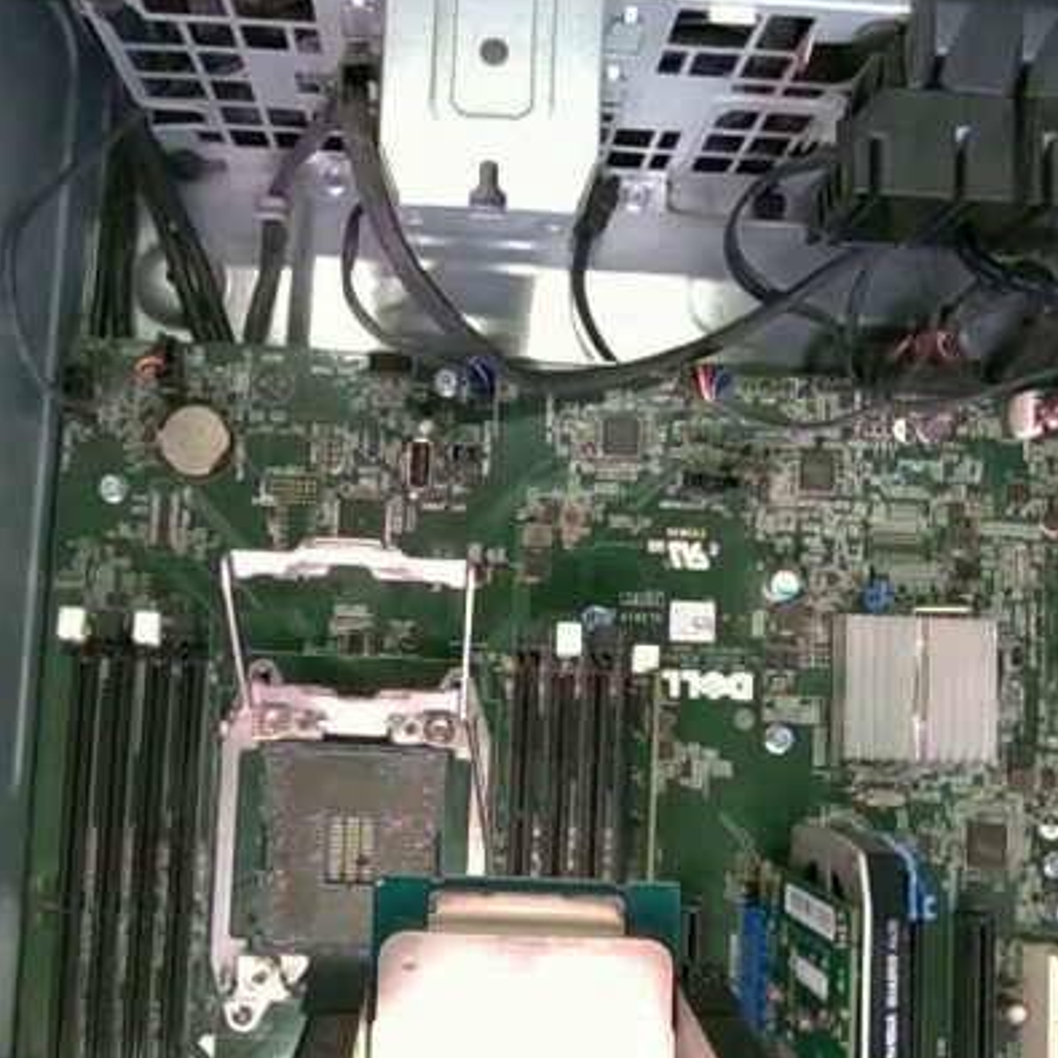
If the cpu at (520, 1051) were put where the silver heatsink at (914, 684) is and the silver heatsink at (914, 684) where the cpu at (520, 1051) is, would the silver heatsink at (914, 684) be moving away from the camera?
No
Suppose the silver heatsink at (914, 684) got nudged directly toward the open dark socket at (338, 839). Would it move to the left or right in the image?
Left
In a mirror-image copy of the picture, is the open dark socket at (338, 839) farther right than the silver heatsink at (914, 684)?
Yes
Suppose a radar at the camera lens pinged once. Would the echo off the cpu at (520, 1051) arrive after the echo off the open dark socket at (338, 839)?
No
